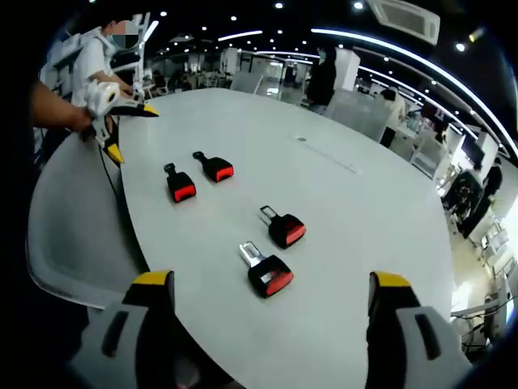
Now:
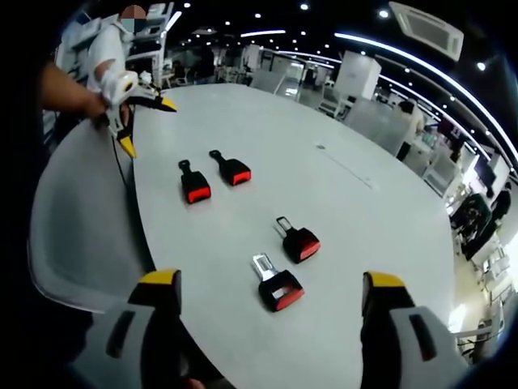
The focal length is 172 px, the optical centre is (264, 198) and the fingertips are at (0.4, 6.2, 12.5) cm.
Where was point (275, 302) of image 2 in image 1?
[265, 287]
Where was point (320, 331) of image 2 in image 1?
[315, 315]
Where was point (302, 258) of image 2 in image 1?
[288, 243]
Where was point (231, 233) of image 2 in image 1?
[218, 226]
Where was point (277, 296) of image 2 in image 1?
[265, 281]
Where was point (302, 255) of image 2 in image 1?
[288, 240]
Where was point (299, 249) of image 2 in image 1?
[285, 234]
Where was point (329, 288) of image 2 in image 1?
[319, 270]
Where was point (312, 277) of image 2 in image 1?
[300, 260]
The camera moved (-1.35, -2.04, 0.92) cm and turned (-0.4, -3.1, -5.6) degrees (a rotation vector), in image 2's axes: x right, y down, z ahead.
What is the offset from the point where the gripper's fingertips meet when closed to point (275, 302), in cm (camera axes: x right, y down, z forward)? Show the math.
Same point in image 1: (265, 287)
Lens distortion: too large to triangulate
Depth by eye: about 18.5 cm
Right of the camera: about 1.3 cm
Down from the camera: about 13.0 cm
Offset = (right, down, depth) - fingertips = (1.3, 13.0, 18.5) - (0.4, 6.2, 12.5) = (0.9, 6.8, 6.0) cm
If I closed now, would that point be between the fingertips? no
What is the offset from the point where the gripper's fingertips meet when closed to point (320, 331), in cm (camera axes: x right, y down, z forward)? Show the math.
Same point in image 1: (315, 315)
Lens distortion: too large to triangulate
Depth by eye: about 17.7 cm
Right of the camera: about 7.8 cm
Down from the camera: about 18.7 cm
Offset = (right, down, depth) - fingertips = (7.8, 18.7, 17.7) - (0.4, 6.2, 12.5) = (7.4, 12.5, 5.2) cm
If I closed now, would that point be between the fingertips? no
